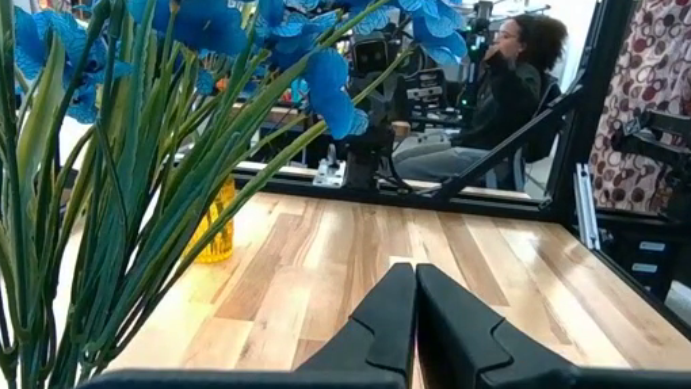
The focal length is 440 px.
1. What's the camera depth reading for the spot at pixel 520,153? Answer in a sentence.
The depth is 780 millimetres.
2. Estimate the camera's range to the spot at pixel 3,321. Answer in a sentence.
The camera is 160 millimetres from the spot at pixel 3,321.
3. Say whether the spot at pixel 446,221 sits closer to the lens than the spot at pixel 105,246 does.
nope
4. Report the depth value at the spot at pixel 596,346. Tell me briefly.
406 millimetres.
5. distance from camera to the spot at pixel 144,10? Tell me briefly.
Close to 140 millimetres.
6. Judging from the image, how far is the spot at pixel 144,10 from the spot at pixel 105,246? Tell me briefly.
Somewhere around 81 millimetres.
7. distance from camera to the spot at pixel 560,233? Answer in a sentence.
I'd estimate 698 millimetres.
8. Next, the distance between the spot at pixel 560,233 and the spot at pixel 520,153. Tell me briefly.
approx 165 millimetres
